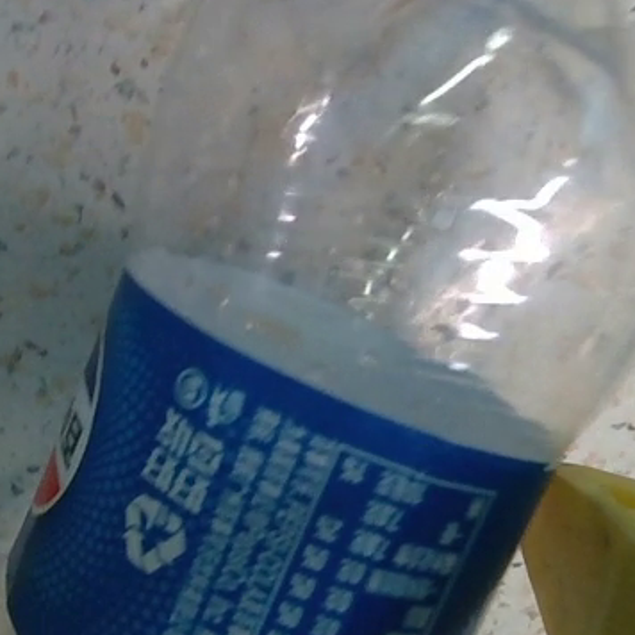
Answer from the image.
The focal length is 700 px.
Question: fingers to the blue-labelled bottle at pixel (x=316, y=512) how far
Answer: 3.4 cm

